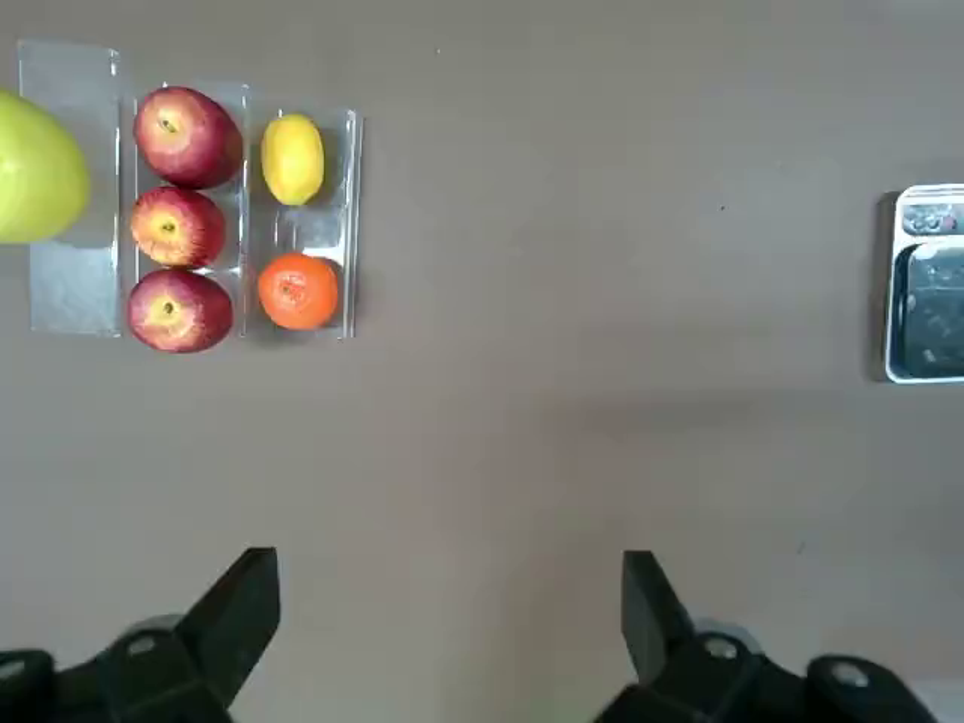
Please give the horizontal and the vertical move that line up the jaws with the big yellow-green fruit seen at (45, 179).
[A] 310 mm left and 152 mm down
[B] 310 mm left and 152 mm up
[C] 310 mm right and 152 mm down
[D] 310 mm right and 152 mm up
B
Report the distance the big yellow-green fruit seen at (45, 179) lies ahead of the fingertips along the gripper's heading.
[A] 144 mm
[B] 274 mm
B
